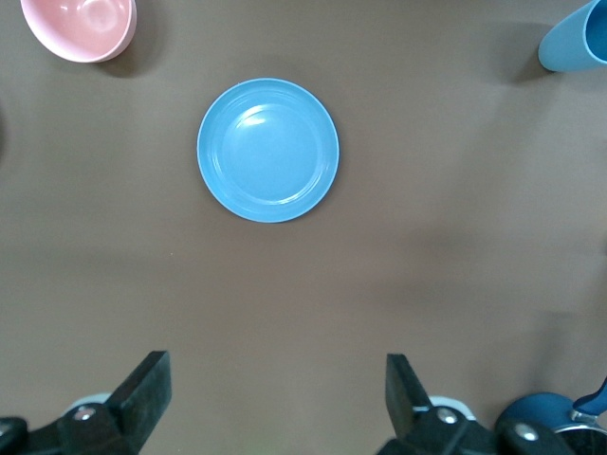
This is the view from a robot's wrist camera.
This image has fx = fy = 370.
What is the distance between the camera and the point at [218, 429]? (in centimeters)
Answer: 63.6cm from the camera.
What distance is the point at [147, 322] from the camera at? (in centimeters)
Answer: About 59.4cm.
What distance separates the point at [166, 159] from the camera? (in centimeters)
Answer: 53.7cm or so.
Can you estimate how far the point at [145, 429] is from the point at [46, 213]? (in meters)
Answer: It's about 0.556m.
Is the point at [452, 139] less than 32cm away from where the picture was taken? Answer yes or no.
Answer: no
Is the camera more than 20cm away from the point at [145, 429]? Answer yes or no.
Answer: no
